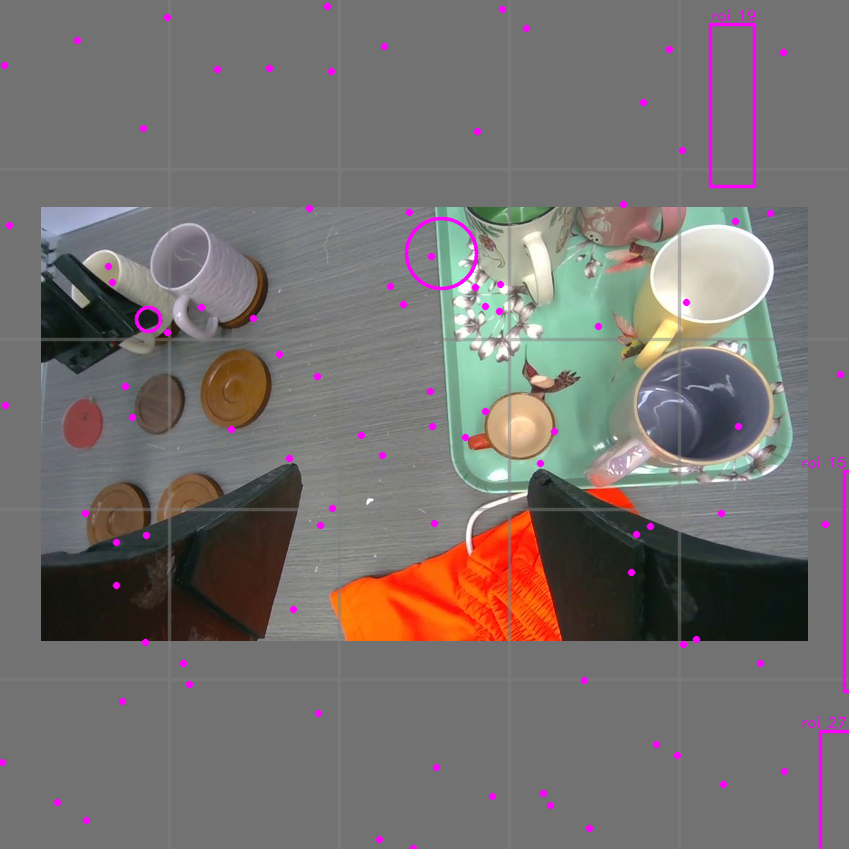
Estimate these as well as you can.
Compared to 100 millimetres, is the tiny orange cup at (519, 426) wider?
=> No
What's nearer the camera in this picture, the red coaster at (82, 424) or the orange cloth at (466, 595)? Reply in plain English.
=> Closer: the orange cloth
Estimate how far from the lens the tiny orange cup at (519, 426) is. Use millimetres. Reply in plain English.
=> Somewhere near 372 millimetres.
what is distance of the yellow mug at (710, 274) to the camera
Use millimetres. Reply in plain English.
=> The yellow mug at (710, 274) sits about 333 millimetres away.
